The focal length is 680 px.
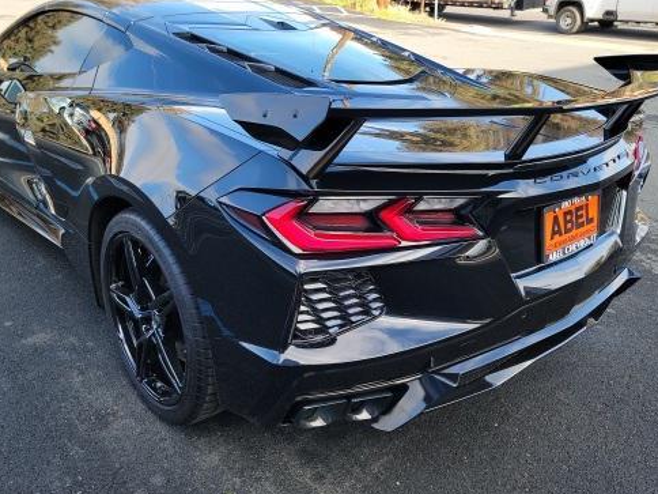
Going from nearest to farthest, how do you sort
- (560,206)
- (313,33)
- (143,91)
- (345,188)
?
(345,188) → (560,206) → (143,91) → (313,33)

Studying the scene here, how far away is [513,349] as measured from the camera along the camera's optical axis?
2303 mm

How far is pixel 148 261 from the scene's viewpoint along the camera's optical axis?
8.44ft

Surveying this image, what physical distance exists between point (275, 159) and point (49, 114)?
1660 mm

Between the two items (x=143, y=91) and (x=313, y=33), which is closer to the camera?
(x=143, y=91)

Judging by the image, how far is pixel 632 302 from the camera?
3.81 metres

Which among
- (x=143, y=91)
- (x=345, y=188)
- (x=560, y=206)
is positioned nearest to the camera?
(x=345, y=188)

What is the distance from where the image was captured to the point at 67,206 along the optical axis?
121 inches

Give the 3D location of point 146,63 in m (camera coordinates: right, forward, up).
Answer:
(-0.80, 2.92, 0.80)

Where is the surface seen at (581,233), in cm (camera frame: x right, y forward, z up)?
(88, 244, 5)

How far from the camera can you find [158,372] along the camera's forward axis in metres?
2.71

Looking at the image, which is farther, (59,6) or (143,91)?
(59,6)

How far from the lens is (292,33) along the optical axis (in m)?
3.31

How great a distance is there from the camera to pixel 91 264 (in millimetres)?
2995

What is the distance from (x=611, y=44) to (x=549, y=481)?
15.6m

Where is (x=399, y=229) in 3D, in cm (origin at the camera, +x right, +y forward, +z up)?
(20, 196, 5)

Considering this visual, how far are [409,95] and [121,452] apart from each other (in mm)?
1745

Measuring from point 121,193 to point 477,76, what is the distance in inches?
75.0

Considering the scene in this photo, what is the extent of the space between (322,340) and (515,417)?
120 cm

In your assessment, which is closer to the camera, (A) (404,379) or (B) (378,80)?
(A) (404,379)

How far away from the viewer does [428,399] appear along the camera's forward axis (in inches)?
83.8

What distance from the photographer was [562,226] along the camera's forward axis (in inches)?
91.7

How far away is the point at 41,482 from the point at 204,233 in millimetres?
1044
